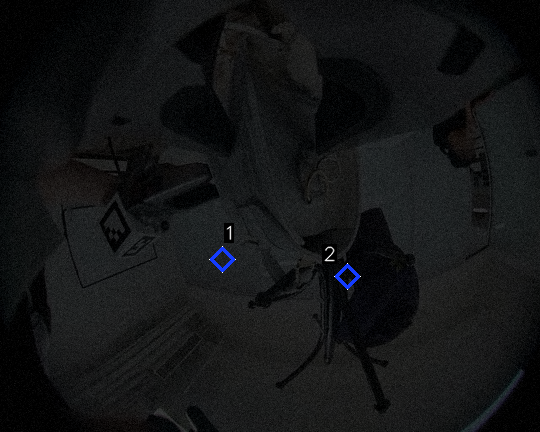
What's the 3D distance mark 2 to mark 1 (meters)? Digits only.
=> 1.60
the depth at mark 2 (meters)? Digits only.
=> 0.18
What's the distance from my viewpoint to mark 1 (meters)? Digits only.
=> 1.53
